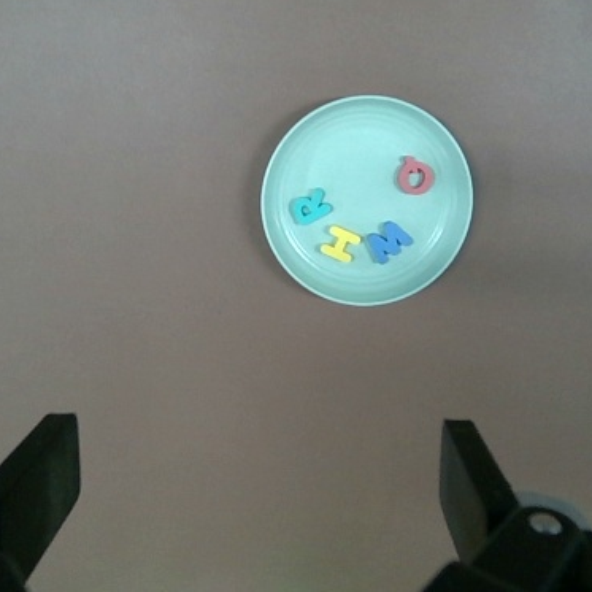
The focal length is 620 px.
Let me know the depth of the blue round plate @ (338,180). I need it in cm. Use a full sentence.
The z-distance from the camera to the blue round plate @ (338,180) is 59.4 cm.
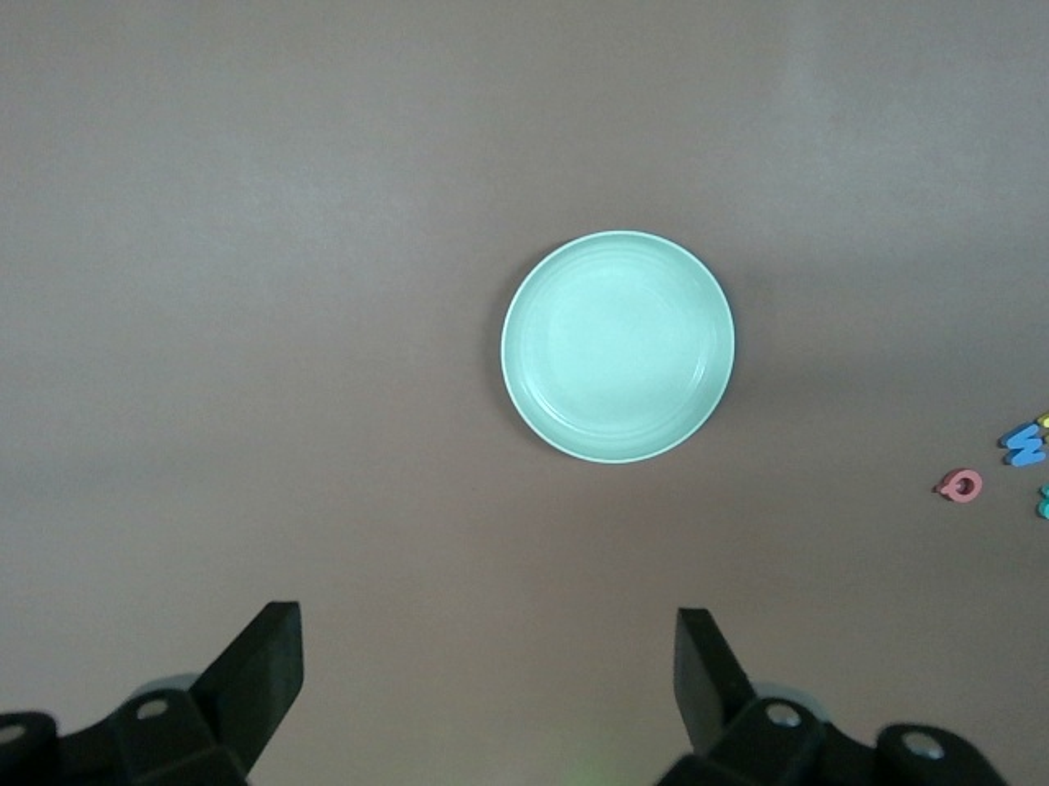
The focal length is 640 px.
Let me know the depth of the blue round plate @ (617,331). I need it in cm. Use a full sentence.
The z-distance from the camera to the blue round plate @ (617,331) is 55.8 cm.
